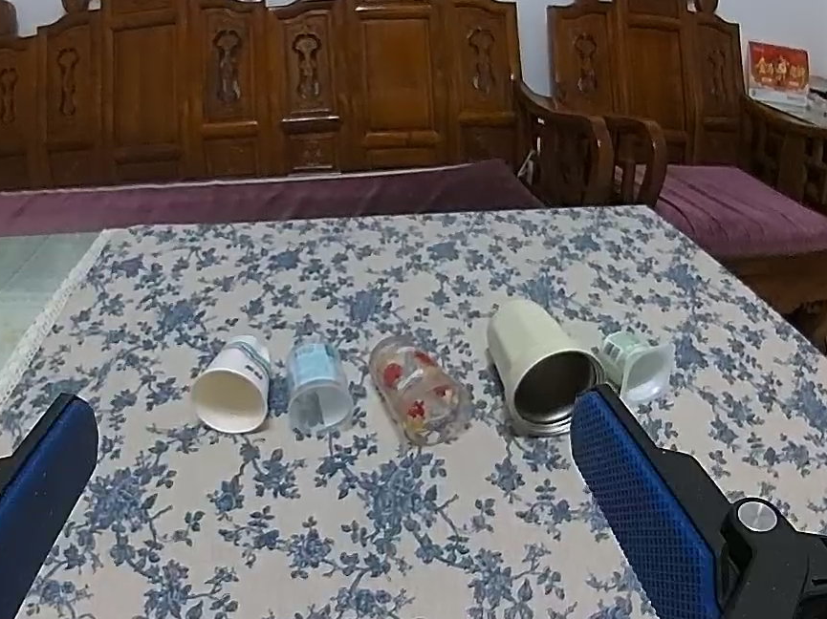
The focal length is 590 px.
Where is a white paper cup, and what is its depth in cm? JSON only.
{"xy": [228, 396], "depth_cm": 50.5}
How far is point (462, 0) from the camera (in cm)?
153.6
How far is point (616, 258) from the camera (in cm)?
80.8
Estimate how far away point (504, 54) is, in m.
1.561
